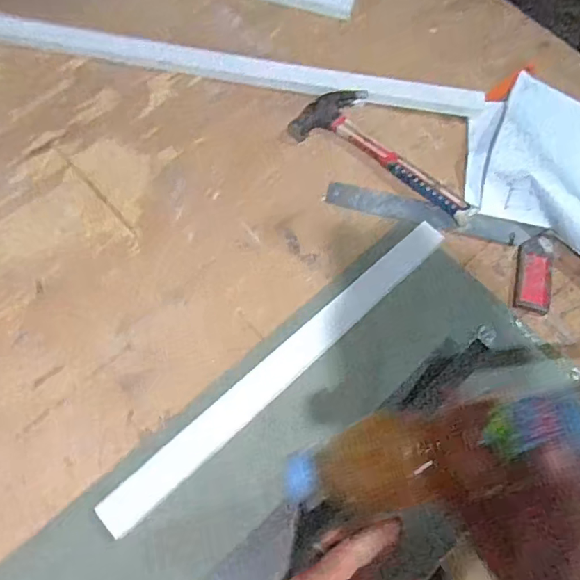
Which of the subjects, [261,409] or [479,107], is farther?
[479,107]

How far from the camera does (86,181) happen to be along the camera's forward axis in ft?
2.242

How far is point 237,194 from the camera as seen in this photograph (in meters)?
0.682

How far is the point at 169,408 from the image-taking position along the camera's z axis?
56.8cm

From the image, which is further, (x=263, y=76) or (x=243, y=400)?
(x=263, y=76)

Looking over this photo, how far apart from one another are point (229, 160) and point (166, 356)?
0.931 feet

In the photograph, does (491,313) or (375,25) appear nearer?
(491,313)

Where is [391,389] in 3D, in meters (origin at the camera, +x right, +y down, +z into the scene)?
(0.117, 0.115, 0.573)

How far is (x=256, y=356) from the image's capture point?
0.589m

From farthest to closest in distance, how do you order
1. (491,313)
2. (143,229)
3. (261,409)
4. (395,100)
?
(395,100) > (143,229) > (491,313) > (261,409)

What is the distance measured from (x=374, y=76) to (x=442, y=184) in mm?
201

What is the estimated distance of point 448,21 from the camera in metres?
0.790

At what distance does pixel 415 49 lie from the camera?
77.0 centimetres

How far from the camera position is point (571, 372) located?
1.879 feet

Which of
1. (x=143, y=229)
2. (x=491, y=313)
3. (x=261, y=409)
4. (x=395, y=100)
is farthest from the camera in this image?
(x=395, y=100)

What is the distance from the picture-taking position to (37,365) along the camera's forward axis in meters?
0.583

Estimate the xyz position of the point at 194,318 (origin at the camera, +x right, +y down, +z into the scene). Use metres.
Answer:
(-0.116, 0.035, 0.614)

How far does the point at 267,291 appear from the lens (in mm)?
625

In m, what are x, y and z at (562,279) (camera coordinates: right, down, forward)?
(0.348, -0.013, 0.631)

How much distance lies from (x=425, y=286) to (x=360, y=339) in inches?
4.14

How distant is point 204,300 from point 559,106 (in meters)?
0.589

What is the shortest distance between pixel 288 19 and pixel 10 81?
419 mm

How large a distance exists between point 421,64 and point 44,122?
0.552 metres
